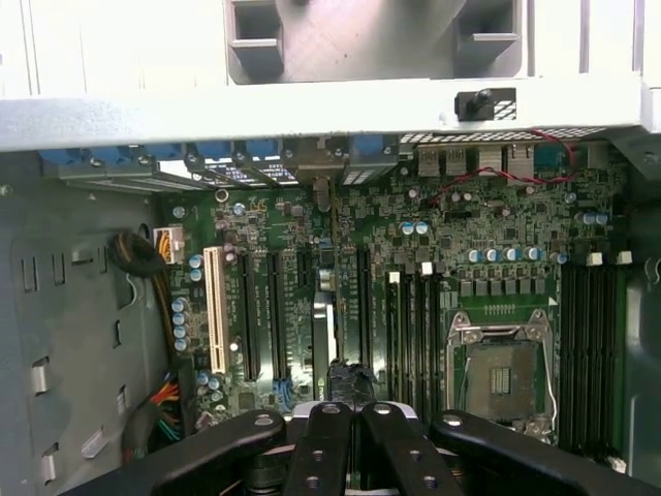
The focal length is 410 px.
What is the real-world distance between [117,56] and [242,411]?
0.888 ft

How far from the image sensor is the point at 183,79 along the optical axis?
29.0 cm

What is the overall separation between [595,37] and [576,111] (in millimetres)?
227

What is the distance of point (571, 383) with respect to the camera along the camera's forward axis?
291 mm

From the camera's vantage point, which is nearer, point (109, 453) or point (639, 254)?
point (109, 453)

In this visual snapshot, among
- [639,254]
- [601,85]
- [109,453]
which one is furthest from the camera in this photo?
[639,254]

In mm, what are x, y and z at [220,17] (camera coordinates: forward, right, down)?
(286, -78, -168)

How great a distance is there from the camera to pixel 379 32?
11.25 inches

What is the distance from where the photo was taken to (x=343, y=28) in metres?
0.285

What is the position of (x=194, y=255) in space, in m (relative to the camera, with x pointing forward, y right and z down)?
(0.278, -0.092, 0.002)

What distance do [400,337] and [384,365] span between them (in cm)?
2.3

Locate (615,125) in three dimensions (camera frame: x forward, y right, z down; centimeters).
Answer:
(12.9, 9.2, -4.1)

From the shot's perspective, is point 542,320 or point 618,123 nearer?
point 618,123

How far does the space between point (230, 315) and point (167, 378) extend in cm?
5.7

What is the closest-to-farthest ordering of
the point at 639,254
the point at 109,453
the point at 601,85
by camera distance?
1. the point at 601,85
2. the point at 109,453
3. the point at 639,254

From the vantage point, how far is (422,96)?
0.420 feet

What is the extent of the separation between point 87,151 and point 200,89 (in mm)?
70

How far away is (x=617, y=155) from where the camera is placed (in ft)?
0.912

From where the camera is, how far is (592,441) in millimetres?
293

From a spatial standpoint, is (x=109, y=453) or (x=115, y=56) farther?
(x=115, y=56)

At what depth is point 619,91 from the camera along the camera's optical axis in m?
0.128

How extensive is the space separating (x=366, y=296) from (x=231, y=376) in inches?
4.39

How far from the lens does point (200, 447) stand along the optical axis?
0.088 m
